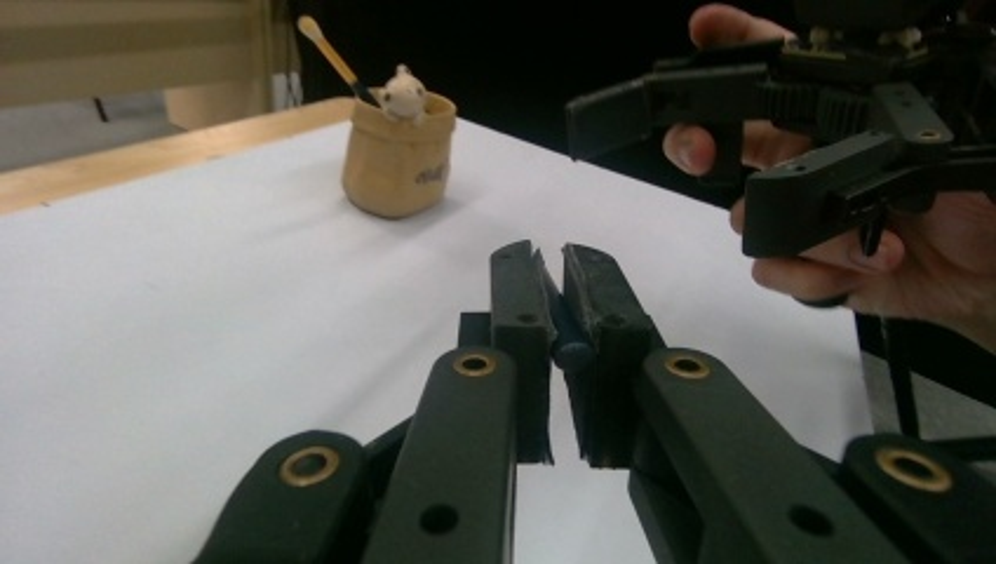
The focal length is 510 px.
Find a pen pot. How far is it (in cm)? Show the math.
Pixel: (395, 170)
Opposite edges: (349, 148), (450, 159)
Size in pixels = sqrt((450 - 349)^2 + (159 - 148)^2) = 102 px
Physical size: about 7.4 cm
Distance from the camera = focal length * physical size / size in pixels = 510 * 7.4 / 102 = 37.0 cm
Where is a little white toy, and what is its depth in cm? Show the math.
Pixel: (402, 95)
Opposite edges: (388, 83), (421, 116)
Size in pixels = sqrt((421 - 388)^2 + (116 - 83)^2) = 47 px
Physical size: about 2.9 cm
Distance from the camera = focal length * physical size / size in pixels = 510 * 2.9 / 47 = 31.5 cm
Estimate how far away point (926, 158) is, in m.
0.13
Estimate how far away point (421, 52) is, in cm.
119.8
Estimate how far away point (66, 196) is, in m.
0.36
